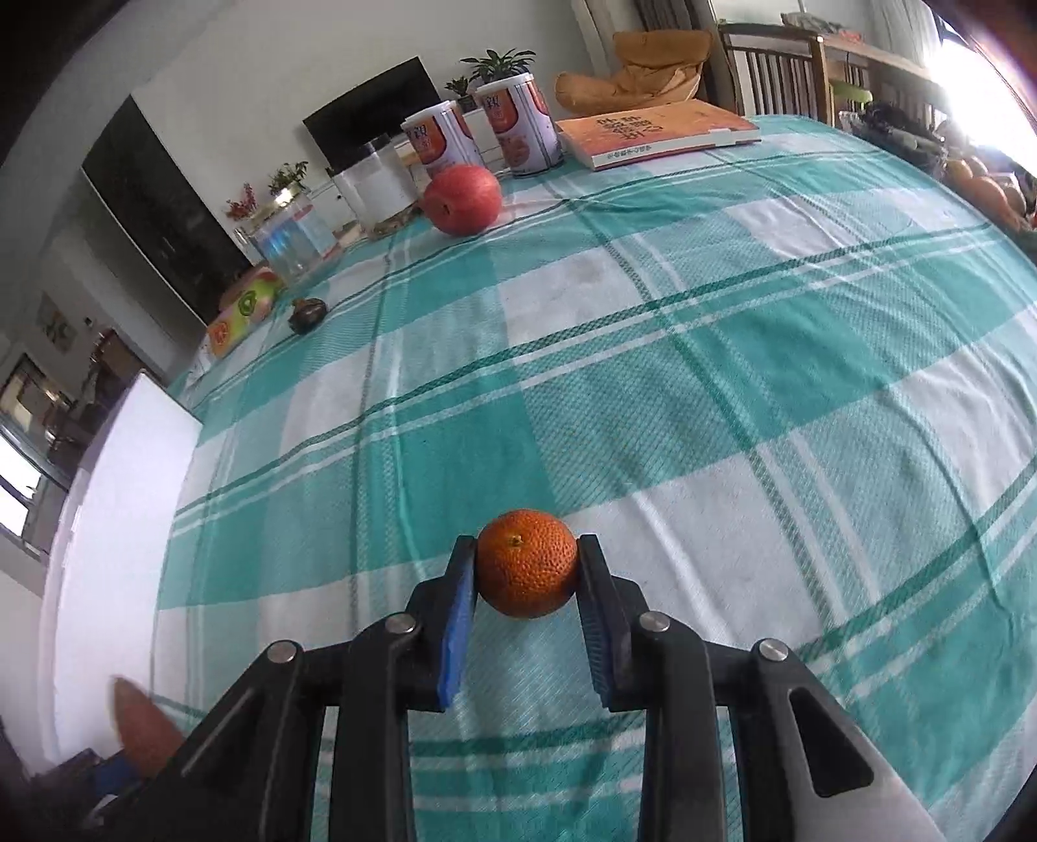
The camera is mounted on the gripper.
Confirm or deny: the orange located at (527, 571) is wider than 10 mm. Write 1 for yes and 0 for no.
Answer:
1
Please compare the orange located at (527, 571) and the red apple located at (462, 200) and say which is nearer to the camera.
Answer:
The orange
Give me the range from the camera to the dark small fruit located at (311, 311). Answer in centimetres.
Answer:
31.5 cm
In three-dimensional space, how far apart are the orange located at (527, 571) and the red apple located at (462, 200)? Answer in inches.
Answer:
11.6 in
